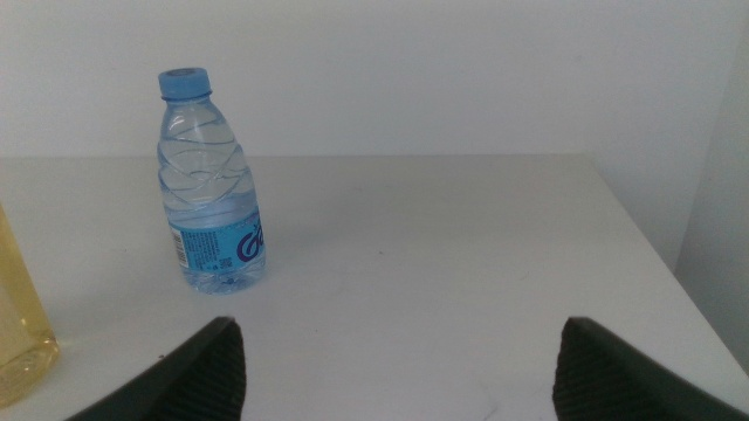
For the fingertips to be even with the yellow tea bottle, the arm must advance 7.0 inches.
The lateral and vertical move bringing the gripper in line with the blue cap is 5.1 inches to the left and 1.2 inches up.
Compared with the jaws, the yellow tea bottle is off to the left.
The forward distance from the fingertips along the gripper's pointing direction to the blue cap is 9.7 inches.
